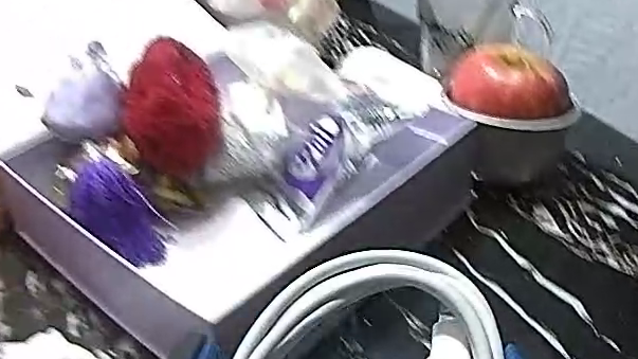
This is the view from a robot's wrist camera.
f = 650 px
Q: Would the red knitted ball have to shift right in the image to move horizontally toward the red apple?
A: yes
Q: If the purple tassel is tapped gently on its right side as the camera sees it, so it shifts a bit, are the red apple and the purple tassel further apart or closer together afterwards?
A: further apart
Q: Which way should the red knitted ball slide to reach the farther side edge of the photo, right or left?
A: right
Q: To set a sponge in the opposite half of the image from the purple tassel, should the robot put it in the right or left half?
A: right
